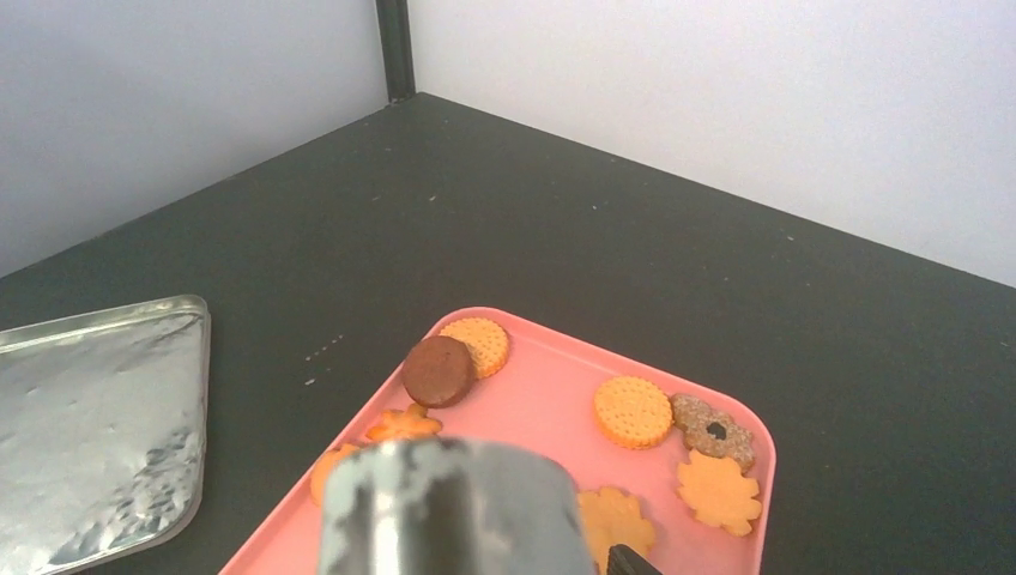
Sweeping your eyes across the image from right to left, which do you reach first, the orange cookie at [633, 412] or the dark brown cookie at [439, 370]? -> The orange cookie.
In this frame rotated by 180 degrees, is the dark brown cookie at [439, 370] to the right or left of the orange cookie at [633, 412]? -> Right.
